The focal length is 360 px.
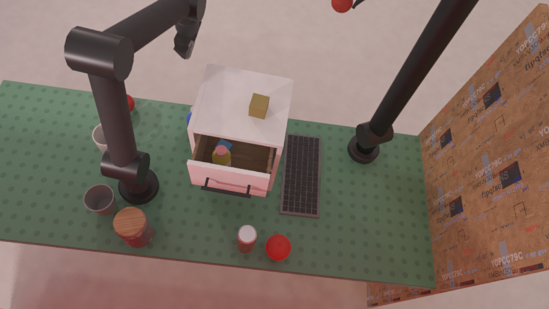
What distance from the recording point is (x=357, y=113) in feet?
7.10

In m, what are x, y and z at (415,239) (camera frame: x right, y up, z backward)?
(0.459, -0.276, -1.175)

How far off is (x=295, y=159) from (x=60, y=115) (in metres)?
0.82

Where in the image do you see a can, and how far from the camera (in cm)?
(246, 238), 98.3 cm

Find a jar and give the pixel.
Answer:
(133, 227)

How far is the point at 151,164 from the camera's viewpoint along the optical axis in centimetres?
119.4

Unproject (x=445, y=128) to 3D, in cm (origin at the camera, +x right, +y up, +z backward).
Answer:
(55.8, 8.5, -117.8)

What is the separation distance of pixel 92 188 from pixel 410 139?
42.95 inches

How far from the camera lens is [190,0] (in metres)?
0.97

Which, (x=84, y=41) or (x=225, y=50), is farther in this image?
(x=225, y=50)

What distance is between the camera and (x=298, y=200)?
1174 millimetres

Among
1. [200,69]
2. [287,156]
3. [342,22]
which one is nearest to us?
[287,156]

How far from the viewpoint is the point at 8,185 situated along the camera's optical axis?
1114mm

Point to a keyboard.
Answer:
[301,176]

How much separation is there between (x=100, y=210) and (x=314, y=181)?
66.0cm

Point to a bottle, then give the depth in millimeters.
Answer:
(222, 156), 943 millimeters

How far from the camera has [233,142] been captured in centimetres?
107.6

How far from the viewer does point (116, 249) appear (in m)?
1.06

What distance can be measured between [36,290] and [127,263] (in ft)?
1.25

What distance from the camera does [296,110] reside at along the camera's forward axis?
2.13m

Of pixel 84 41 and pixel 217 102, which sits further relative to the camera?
pixel 217 102
